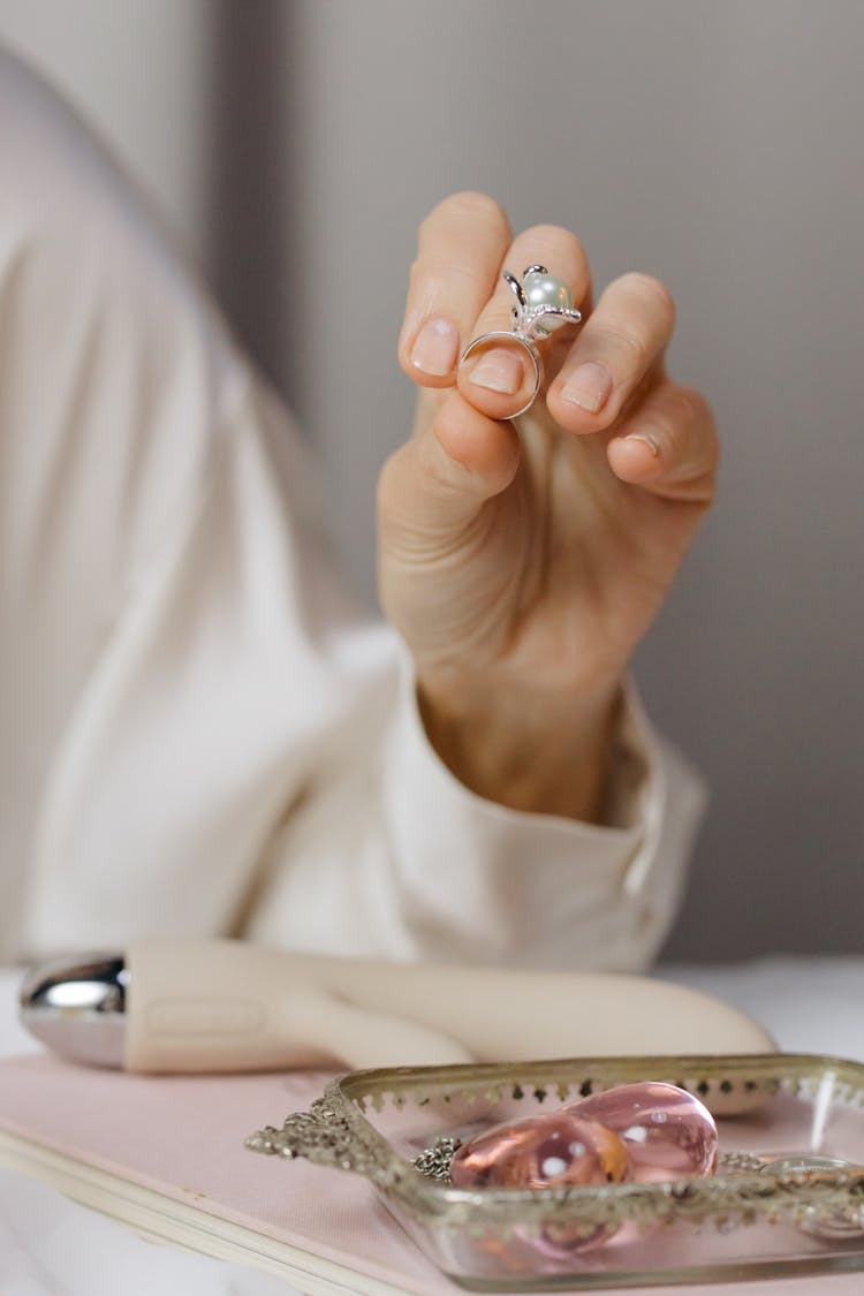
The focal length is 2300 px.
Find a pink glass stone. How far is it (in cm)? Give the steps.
Position in the image: (540, 1153)
Endpoints: (451, 1161), (624, 1147)
Size in pixels = √((624 − 451)² + (1161 − 1147)²) = 174 px
Actual size ≈ 3.3 cm
Distance from the camera = focal length × actual size / size in pixels = 2300 × 3.3 / 174 = 43.6 cm
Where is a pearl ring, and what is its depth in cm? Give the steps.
Position in the image: (531, 319)
Endpoints: (509, 416), (550, 273)
Size in pixels = √((550 − 509)² + (416 − 273)²) = 149 px
Actual size ≈ 3.4 cm
Distance from the camera = focal length × actual size / size in pixels = 2300 × 3.4 / 149 = 52.5 cm
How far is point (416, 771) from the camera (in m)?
0.732
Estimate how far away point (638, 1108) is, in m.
0.457
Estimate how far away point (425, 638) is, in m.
0.661
